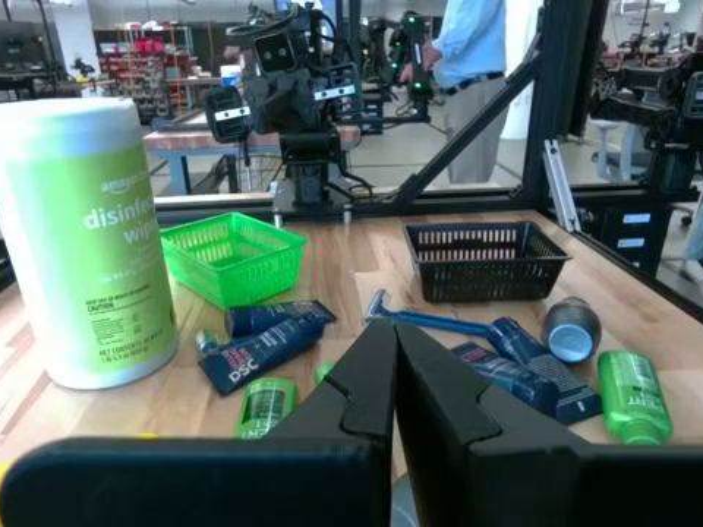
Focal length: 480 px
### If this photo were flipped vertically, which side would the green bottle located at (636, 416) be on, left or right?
Right.

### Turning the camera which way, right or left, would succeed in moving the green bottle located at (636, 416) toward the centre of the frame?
Right.

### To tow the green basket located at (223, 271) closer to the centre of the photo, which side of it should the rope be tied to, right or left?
Right.

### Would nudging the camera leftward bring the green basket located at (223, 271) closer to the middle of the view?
Yes.

